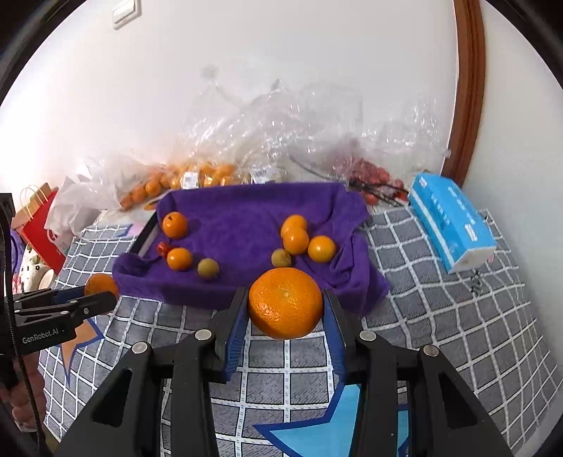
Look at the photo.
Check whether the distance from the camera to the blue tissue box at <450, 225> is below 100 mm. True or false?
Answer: false
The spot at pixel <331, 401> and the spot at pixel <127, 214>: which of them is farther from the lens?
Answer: spot at pixel <127, 214>
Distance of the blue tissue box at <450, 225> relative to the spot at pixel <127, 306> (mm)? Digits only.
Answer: 456
